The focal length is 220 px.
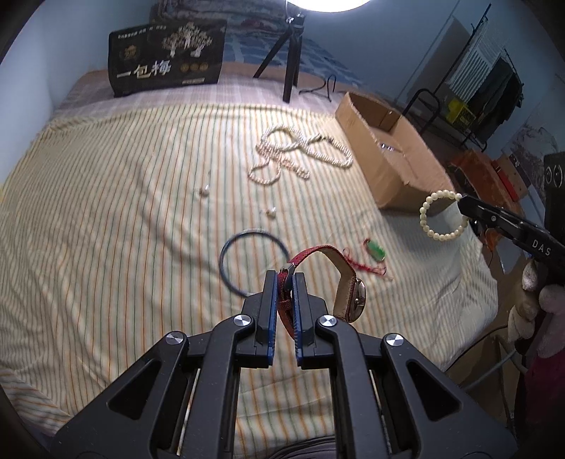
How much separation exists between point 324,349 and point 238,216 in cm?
18.1

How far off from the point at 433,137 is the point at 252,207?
222.7 centimetres

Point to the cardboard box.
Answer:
[385, 152]

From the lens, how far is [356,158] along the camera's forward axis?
346mm

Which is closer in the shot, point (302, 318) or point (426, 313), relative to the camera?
point (302, 318)

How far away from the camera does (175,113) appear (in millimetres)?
288

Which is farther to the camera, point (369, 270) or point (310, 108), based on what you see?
point (310, 108)

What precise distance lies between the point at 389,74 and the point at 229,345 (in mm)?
2295

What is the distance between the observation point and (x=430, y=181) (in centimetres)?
35.3

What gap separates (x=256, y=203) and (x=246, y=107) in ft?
0.67

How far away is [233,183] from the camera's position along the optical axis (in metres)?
0.25

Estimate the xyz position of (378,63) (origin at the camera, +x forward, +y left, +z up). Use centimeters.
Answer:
(142.8, -85.5, 143.3)

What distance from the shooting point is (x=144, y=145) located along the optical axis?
24.1 centimetres

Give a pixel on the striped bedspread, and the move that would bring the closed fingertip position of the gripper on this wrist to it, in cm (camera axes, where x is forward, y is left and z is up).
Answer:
[106,219], offset (4.6, 18.9, 3.9)

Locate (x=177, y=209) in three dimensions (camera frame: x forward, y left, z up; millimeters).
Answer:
(212, 112, 14)

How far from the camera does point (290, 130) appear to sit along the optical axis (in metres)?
0.33

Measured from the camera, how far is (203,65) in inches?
12.88

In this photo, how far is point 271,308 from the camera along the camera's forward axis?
9.0cm

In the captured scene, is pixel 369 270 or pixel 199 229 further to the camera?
pixel 369 270
